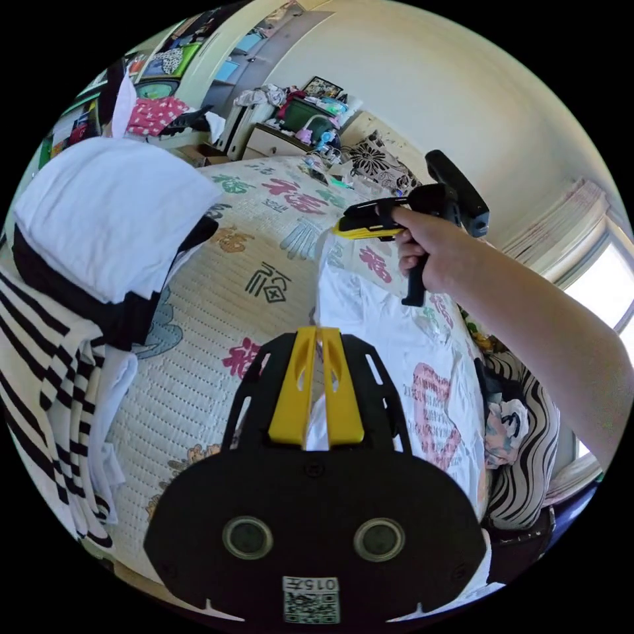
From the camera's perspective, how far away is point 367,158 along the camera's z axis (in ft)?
4.548

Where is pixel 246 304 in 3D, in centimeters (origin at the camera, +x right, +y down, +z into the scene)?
(-12.2, -3.1, 28.7)

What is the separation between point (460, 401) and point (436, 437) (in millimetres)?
274

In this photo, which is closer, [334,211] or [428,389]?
[428,389]

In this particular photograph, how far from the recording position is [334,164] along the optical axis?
3.910 ft

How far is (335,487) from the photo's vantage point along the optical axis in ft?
0.132

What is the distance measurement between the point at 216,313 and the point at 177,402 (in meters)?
0.138

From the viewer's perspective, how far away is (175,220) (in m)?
0.149

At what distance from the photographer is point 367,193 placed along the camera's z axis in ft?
4.283

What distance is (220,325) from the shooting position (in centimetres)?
25.1

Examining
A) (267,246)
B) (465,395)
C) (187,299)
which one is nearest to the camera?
(187,299)

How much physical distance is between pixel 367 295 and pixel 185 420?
18.84 inches

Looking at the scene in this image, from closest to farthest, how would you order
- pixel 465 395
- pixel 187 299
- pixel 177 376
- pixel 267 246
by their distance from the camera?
pixel 177 376, pixel 187 299, pixel 267 246, pixel 465 395

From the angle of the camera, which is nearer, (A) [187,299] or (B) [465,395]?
(A) [187,299]

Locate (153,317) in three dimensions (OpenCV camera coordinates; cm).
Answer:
(-23.6, -0.8, 19.8)

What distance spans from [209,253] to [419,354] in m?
0.577

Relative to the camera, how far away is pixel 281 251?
388 mm

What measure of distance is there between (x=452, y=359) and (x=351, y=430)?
79.3cm

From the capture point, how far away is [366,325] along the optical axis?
429mm

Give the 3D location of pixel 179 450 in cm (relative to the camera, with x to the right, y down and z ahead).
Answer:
(-16.4, 14.8, 14.7)

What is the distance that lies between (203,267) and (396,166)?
215.2 cm

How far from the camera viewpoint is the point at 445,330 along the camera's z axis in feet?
2.429

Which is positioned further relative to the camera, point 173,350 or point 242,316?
point 242,316
